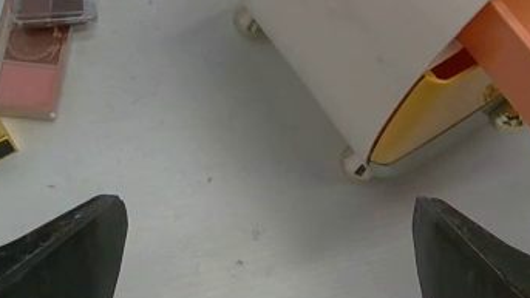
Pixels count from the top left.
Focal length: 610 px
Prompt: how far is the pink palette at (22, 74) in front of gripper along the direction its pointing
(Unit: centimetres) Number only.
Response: 19.2

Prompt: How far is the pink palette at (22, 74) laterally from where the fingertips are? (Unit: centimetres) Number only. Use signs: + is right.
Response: -16.4

